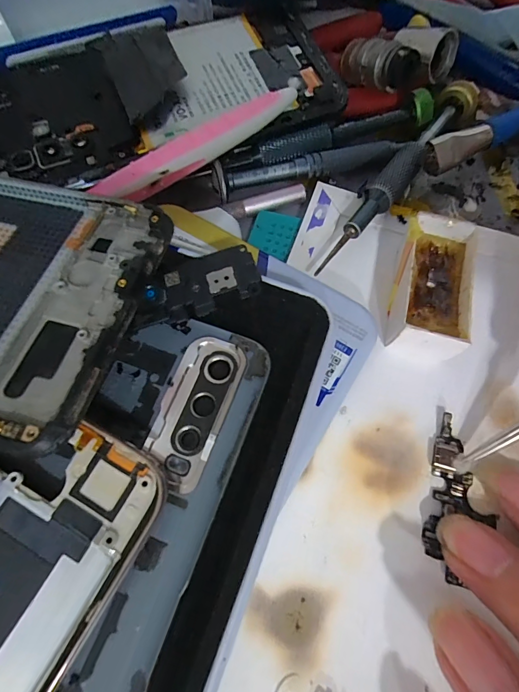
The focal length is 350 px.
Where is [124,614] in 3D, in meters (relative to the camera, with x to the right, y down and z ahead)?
(-0.031, 0.062, 0.080)

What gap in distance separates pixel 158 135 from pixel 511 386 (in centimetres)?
16.3

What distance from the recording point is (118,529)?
8.2 cm

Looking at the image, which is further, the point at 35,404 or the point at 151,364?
the point at 151,364

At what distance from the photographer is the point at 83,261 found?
0.095 meters

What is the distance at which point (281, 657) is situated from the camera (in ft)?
0.296

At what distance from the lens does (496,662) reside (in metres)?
0.070

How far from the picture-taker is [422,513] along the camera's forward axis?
0.104m

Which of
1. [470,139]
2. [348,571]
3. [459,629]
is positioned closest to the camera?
[459,629]

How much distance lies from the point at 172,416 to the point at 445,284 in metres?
0.101

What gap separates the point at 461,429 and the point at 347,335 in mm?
48

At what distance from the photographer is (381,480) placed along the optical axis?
10.6cm

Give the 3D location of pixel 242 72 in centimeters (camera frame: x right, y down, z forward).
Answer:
(-0.8, -12.1, 15.3)

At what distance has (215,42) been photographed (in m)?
0.157

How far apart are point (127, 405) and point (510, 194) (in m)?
0.182

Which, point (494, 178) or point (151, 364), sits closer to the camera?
point (151, 364)

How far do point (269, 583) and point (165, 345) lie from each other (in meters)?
0.073

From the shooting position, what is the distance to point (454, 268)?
12.3 cm

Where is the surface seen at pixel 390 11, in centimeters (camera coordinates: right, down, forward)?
(7.1, -18.0, 18.7)

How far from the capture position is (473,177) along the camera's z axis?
15.8cm

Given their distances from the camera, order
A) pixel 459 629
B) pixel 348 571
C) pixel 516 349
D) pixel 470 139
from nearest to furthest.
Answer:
pixel 459 629
pixel 348 571
pixel 516 349
pixel 470 139

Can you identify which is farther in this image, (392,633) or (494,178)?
(494,178)

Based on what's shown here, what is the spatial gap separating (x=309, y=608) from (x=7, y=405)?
0.093 metres
